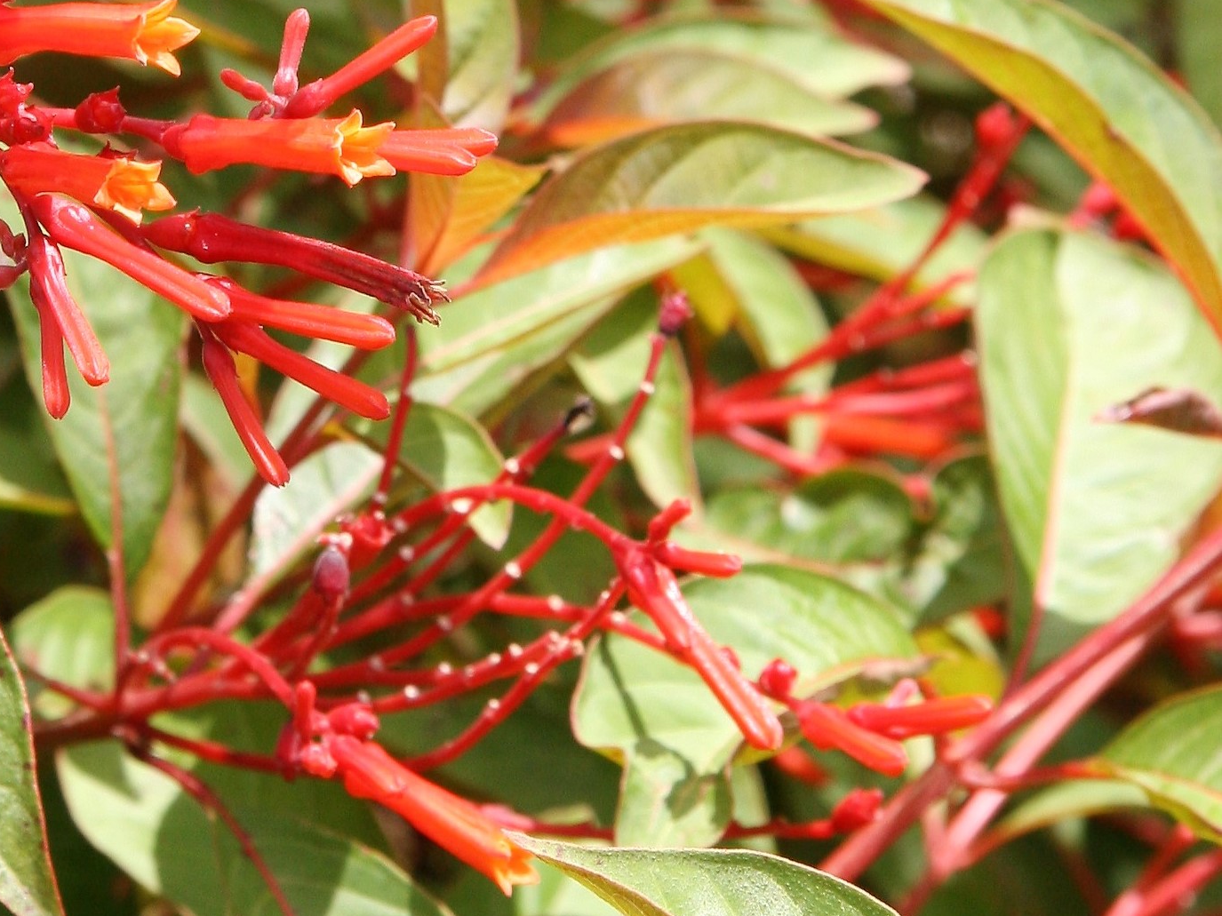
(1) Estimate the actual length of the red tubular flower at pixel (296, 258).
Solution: approximately 28mm
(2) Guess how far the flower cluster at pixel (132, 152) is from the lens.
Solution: approximately 295mm
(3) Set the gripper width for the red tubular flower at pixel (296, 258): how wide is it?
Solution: approximately 3mm
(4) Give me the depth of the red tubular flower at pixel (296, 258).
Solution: approximately 280mm
